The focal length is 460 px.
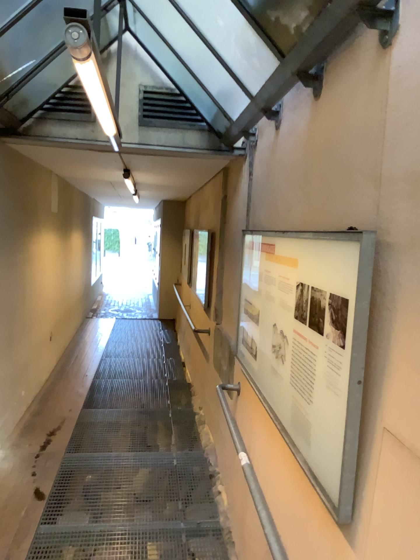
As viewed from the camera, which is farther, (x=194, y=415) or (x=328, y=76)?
(x=194, y=415)

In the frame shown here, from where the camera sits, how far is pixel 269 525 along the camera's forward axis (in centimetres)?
176

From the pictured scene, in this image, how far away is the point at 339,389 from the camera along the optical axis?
1.47 metres

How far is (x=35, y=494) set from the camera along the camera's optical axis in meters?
3.31

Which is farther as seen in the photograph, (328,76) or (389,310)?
(328,76)

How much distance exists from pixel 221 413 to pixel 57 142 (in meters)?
2.66

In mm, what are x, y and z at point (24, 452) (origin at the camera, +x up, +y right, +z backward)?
(-1459, -1563, -3871)

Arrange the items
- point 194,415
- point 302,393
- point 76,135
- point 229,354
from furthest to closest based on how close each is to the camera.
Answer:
point 194,415 > point 229,354 > point 76,135 > point 302,393

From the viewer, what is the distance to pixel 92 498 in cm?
332

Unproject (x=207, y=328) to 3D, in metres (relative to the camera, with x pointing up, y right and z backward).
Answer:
(-0.53, -0.03, -4.94)

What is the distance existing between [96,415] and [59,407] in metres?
0.41

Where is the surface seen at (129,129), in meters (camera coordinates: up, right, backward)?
(1.16, -0.64, -3.60)

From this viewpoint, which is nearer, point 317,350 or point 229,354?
point 317,350

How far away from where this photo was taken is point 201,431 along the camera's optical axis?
14.8 ft

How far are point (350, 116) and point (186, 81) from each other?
1912 millimetres

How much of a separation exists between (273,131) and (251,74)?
41cm

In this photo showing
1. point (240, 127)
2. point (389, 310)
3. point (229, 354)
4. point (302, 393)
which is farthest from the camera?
point (229, 354)

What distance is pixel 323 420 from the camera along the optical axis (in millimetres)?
1586

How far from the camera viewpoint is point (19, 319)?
4344 millimetres

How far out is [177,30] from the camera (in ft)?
8.99

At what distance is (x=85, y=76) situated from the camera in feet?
5.50

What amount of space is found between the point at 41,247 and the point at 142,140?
186cm

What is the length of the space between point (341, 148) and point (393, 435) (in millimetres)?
1001
